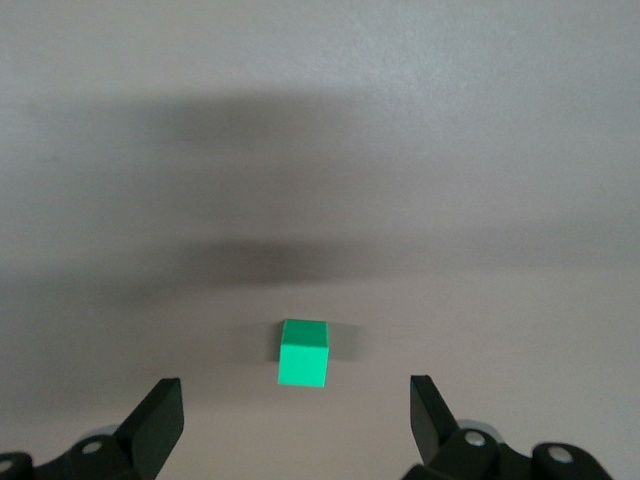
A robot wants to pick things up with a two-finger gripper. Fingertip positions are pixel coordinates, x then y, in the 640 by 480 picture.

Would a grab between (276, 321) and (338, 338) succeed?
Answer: Yes

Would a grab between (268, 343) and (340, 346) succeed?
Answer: Yes

